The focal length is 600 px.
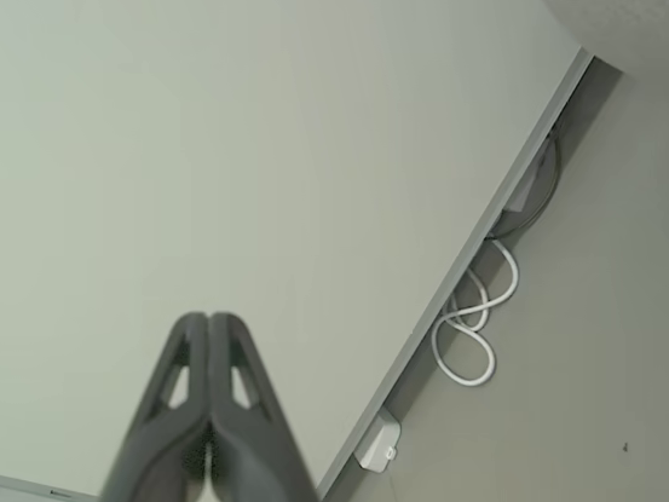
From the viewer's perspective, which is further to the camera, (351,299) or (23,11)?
(351,299)

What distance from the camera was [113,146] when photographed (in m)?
0.668

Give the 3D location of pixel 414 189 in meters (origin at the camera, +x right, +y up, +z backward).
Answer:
(0.094, 0.075, -0.777)

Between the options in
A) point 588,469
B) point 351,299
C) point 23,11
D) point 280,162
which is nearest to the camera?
point 23,11

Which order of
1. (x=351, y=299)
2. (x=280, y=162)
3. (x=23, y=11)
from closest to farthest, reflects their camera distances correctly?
(x=23, y=11) < (x=280, y=162) < (x=351, y=299)

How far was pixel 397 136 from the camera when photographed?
0.741m

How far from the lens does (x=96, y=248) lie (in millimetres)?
716

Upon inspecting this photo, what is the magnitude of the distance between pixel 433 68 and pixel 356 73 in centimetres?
8.8

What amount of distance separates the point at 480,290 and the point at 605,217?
0.206 metres

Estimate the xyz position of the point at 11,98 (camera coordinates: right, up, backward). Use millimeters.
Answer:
(-357, 173, -617)

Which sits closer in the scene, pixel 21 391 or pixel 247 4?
pixel 247 4

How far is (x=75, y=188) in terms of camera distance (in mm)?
677

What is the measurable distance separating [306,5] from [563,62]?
0.304 metres

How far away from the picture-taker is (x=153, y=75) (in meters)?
0.645

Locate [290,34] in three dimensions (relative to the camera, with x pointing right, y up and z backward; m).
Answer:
(-0.050, 0.233, -0.662)

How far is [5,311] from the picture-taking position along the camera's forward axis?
2.380 ft

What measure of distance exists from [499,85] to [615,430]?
394 millimetres

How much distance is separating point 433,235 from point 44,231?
0.500 m

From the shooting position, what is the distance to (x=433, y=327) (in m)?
0.965

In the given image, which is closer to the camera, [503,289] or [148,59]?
[148,59]

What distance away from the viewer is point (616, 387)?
0.650 m

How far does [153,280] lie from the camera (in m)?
0.752

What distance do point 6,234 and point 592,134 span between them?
0.731 meters
